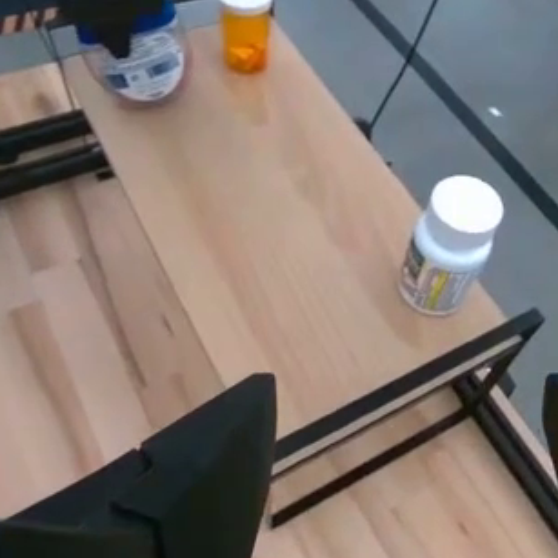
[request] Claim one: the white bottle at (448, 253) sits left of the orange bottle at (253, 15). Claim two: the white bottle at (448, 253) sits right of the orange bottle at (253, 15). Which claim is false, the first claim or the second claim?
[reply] the first claim
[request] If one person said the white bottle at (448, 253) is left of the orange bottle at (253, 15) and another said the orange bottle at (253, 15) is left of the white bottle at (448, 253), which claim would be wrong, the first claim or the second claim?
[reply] the first claim
